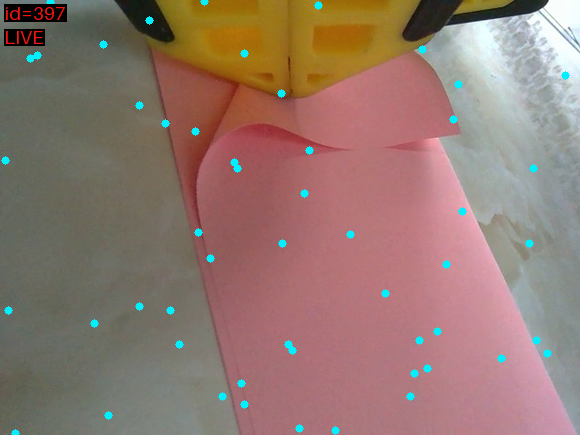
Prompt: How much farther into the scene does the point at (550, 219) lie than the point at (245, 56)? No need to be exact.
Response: about 4 inches

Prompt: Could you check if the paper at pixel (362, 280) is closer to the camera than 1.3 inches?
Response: nope

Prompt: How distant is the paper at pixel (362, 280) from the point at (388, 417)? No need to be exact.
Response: about 1 inch

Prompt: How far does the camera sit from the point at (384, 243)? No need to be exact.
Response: about 4 inches

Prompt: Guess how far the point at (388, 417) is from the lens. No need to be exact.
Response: about 3 inches

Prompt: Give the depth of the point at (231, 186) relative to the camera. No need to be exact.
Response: about 3 inches

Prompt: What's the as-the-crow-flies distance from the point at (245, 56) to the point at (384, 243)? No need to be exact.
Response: about 2 inches

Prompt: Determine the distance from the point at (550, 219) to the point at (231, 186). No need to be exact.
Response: about 7 inches

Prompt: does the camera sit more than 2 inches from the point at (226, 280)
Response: yep

